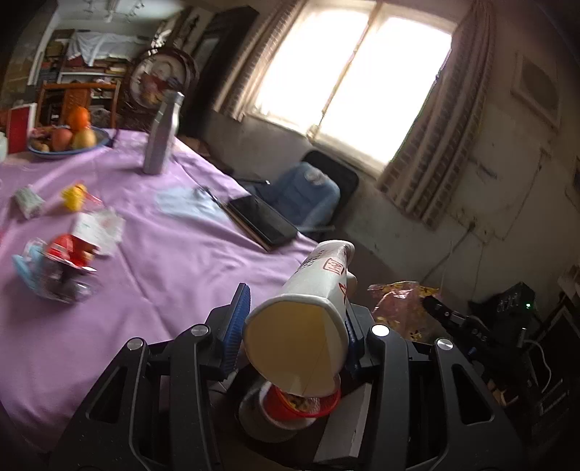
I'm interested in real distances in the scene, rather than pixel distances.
### The spot at (337, 127) is how far from the spot at (439, 216)?
About 71.2 centimeters apart.

### Depth of the spot at (298, 225) from the viewer?
111.2 centimeters, roughly.

### What is the depth value of the spot at (439, 216)?
Estimated at 82.7 centimeters.

### Estimate the real-world distance between the spot at (361, 163) and the spot at (327, 200).
It's about 29.4 centimeters.

